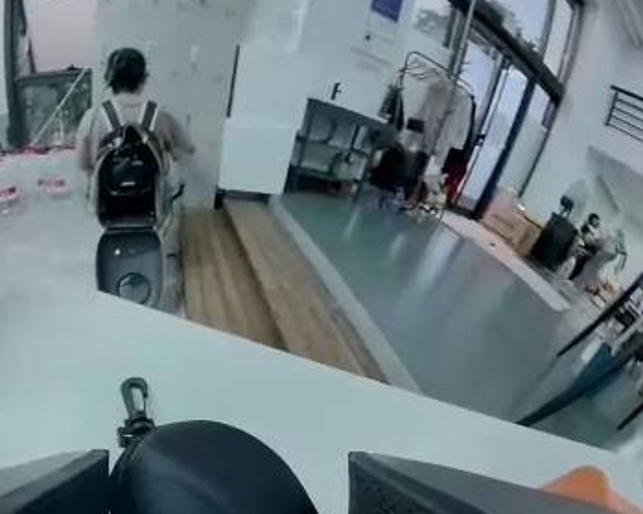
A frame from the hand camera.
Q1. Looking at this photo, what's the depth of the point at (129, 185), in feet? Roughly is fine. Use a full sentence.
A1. Along the camera's viewing axis, the point at (129, 185) is 3 ft out.

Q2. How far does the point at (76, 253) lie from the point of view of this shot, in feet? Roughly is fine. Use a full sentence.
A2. Relative to the camera, the point at (76, 253) sits at a depth of 4 ft.

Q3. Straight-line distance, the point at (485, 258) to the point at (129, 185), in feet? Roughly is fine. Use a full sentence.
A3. In the real scene, the point at (485, 258) and the point at (129, 185) are separated by 10 ft, point to point.

